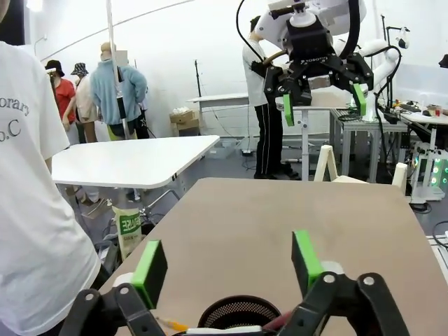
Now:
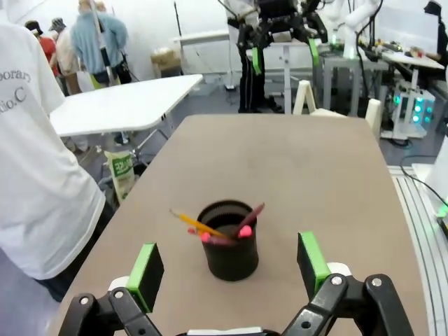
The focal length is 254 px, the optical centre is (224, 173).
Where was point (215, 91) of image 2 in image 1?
[231, 155]
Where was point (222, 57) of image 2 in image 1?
[241, 121]
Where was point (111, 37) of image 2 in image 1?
[130, 88]
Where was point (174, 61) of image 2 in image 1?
[193, 122]
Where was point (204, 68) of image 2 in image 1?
[221, 132]
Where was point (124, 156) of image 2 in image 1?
[132, 214]
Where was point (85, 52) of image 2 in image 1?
[103, 101]
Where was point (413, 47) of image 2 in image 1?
[430, 105]
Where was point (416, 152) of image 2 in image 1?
[437, 216]
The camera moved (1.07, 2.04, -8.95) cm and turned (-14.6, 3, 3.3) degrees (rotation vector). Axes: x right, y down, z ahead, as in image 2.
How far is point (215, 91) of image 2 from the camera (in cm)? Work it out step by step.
Match in image 1: (231, 155)
Lens distortion: small
With the camera's turn undone = (231, 155) rotated by (14.6, -3, -3.3) degrees = (215, 87)
Parallax in y = 87 − 91 = -4 px, too small to triangulate
Depth ≈ 359.9 cm
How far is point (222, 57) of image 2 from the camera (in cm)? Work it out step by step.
Match in image 1: (241, 121)
Lens distortion: too large to triangulate
Depth ≈ 382.6 cm
